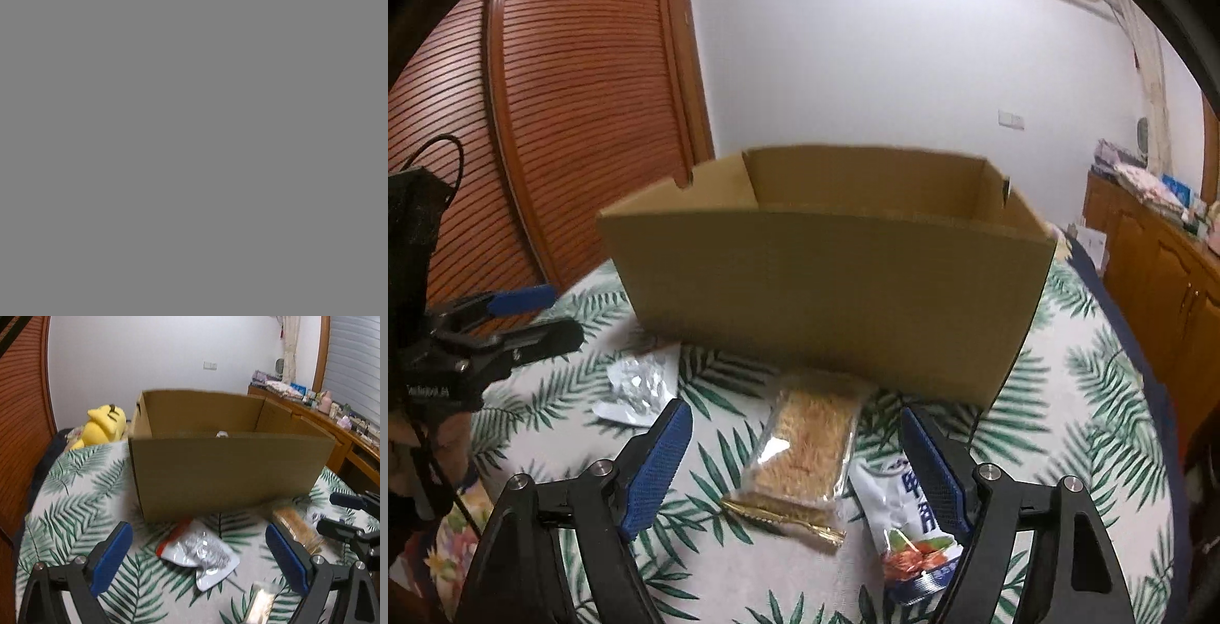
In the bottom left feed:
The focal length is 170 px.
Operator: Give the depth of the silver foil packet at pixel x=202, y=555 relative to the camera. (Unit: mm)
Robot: About 159 millimetres.
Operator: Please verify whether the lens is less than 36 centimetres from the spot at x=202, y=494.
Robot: Yes.
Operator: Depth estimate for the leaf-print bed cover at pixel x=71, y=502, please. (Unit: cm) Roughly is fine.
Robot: About 22 centimetres.
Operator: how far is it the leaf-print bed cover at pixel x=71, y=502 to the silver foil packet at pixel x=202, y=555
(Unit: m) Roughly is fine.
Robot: About 0.22 metres.
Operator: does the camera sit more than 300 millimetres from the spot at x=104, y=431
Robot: Yes.
